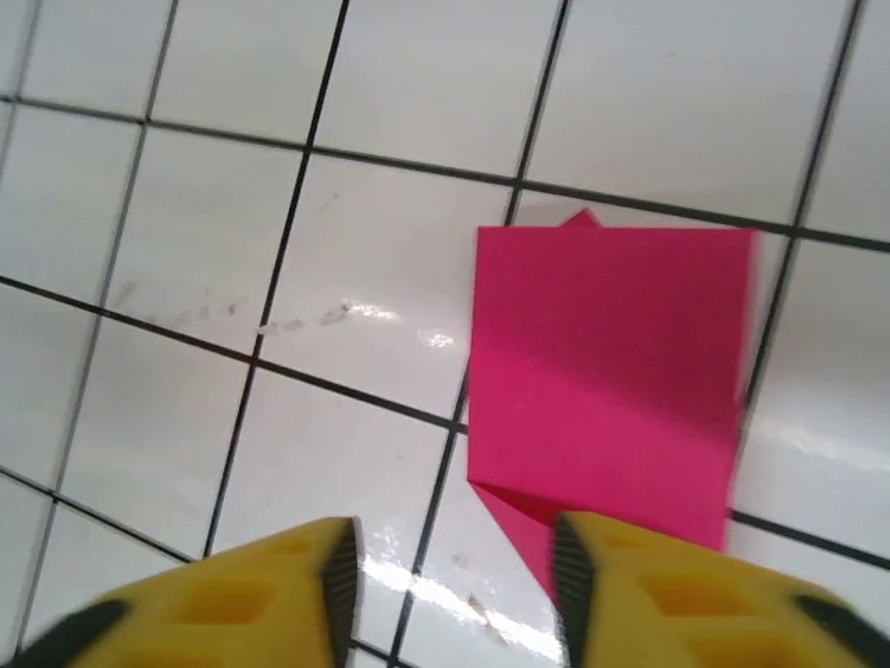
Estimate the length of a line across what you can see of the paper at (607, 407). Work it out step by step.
Real span: about 9.4 cm
Edge pixels: (473, 397), (739, 417)
Span in the image = sqrt((739 - 473)^2 + (417 - 397)^2) = 267 px
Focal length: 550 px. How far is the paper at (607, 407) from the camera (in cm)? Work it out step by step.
Depth = focal length * real span / span in the image = 550 * 9.4 / 267 = 19.4 cm
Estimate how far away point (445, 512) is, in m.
0.221
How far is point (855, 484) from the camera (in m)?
0.178
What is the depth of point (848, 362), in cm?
18.0
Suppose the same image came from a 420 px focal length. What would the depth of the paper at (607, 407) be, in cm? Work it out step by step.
Depth = focal length * real span / span in the image = 420 * 9.4 / 267 = 14.8 cm
